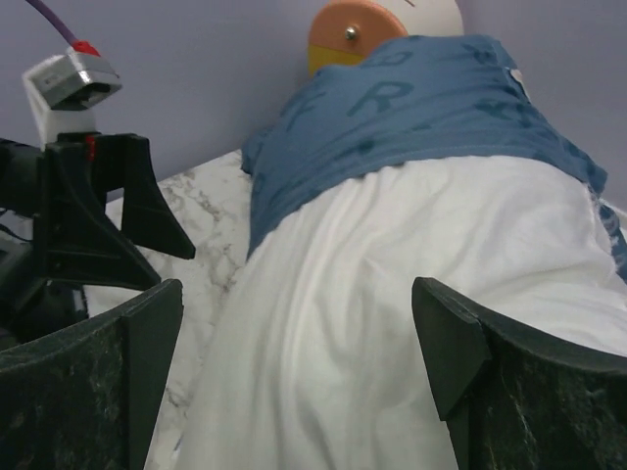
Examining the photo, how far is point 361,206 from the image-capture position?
0.24 metres

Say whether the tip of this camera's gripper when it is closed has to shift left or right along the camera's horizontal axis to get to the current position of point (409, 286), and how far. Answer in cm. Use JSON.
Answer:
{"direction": "right", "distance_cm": 5.1}

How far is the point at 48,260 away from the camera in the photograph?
0.907 feet

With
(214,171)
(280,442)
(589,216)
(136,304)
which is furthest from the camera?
(214,171)

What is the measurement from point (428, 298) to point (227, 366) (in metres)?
0.15

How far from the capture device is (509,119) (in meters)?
0.29

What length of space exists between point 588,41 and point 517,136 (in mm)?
394

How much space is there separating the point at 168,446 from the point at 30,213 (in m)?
0.27

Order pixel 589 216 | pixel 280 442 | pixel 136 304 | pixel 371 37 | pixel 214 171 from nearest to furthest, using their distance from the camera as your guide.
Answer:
pixel 136 304, pixel 280 442, pixel 589 216, pixel 371 37, pixel 214 171

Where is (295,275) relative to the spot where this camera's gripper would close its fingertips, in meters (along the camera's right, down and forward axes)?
(-0.005, 0.005, 0.080)

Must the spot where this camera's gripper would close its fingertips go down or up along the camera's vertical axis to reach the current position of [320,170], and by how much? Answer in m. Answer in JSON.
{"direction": "up", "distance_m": 0.070}

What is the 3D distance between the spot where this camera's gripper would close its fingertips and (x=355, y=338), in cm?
5.2

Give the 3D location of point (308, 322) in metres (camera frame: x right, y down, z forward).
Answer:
(-0.004, 0.045, 0.201)

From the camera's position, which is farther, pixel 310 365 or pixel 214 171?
pixel 214 171

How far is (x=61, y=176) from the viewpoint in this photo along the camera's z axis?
10.22 inches

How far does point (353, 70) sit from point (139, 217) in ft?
0.87

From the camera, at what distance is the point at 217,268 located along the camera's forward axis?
576 mm

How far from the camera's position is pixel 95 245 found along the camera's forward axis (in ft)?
0.92

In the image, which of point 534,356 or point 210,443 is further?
point 210,443

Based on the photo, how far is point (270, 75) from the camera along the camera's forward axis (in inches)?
30.88

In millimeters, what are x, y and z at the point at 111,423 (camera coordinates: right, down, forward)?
(-50, 45, 92)

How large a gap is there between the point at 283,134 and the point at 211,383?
267 millimetres

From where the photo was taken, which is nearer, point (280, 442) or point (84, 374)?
point (84, 374)

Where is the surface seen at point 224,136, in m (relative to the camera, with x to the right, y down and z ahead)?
(-0.191, -0.211, 0.812)

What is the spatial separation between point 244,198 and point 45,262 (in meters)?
0.43

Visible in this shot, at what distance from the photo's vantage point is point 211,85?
736mm

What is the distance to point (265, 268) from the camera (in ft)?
0.89
